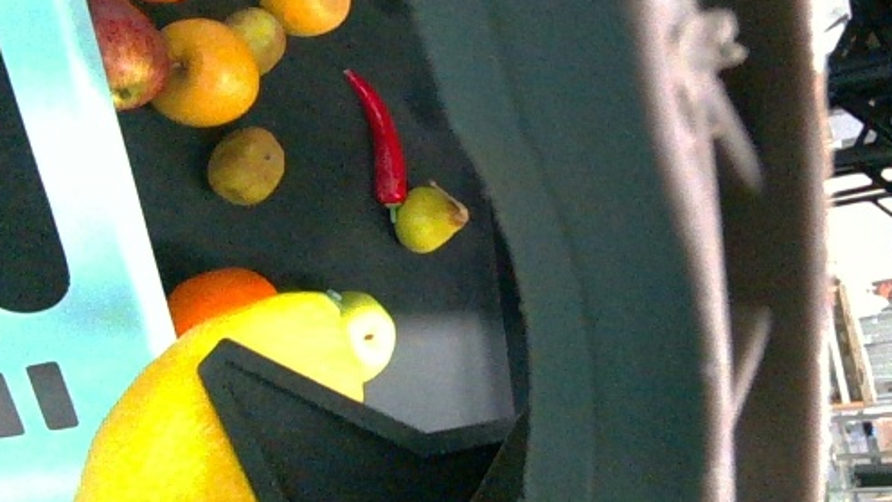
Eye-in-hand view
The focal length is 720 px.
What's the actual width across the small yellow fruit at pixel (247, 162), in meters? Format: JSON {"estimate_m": 0.060}
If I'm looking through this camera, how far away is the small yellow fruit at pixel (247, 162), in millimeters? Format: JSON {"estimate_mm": 559}
